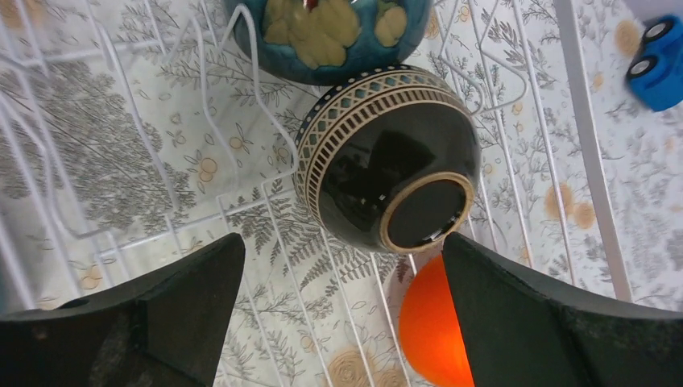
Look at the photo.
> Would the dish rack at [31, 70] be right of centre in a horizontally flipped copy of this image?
yes
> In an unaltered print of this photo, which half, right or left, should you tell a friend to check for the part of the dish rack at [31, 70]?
left
